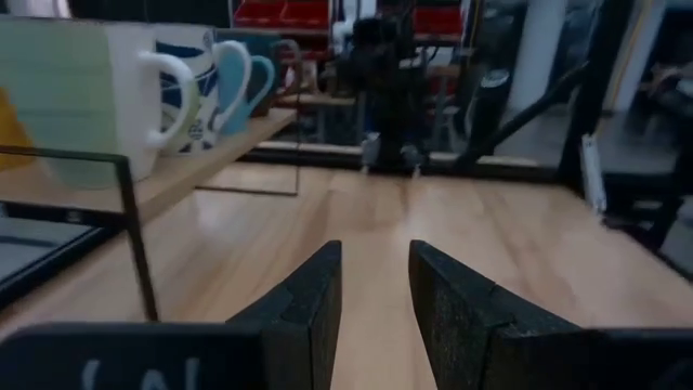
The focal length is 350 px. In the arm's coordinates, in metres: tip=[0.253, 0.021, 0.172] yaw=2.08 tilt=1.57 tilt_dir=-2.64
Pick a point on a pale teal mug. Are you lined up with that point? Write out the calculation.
Pale teal mug: pixel (232, 77)
Going straight down, the gripper lands: below the image
Error right in the image ~ -0.121 m
Error up in the image ~ 0.249 m
Image right, in the arm's axes = (cos(yaw), sin(yaw)) = (cos(2.08), sin(2.08)) = (-0.487, 0.873)
Image up, in the arm's axes = (-sin(yaw), cos(yaw)) = (-0.873, -0.487)
Move = error right * image right + error up * image up = -0.121 * (-0.487, 0.873) + 0.249 * (-0.873, -0.487) = (-0.158, -0.227) m
Goal = tip + move = (0.253, 0.021) + (-0.158, -0.227) = (0.095, -0.206) m
Distance to move = sqrt((-0.158)**2 + (-0.227)**2) = 0.277 m
Lined up (within 0.02 m)? 0.277 >= 0.02, so no
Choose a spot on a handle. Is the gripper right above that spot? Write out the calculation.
Handle: pixel (157, 60)
Going straight down, the gripper lands: below the image
Error right in the image ~ -0.140 m
Error up in the image ~ 0.153 m
Image right, in the arm's axes = (cos(yaw), sin(yaw)) = (cos(2.08), sin(2.08)) = (-0.487, 0.873)
Image up, in the arm's axes = (-sin(yaw), cos(yaw)) = (-0.873, -0.487)
Move = error right * image right + error up * image up = -0.140 * (-0.487, 0.873) + 0.153 * (-0.873, -0.487) = (-0.065, -0.197) m
Goal = tip + move = (0.253, 0.021) + (-0.065, -0.197) = (0.188, -0.176) m
Distance to move = sqrt((-0.065)**2 + (-0.197)**2) = 0.207 m
Lined up (within 0.02 m)? 0.207 >= 0.02, so no
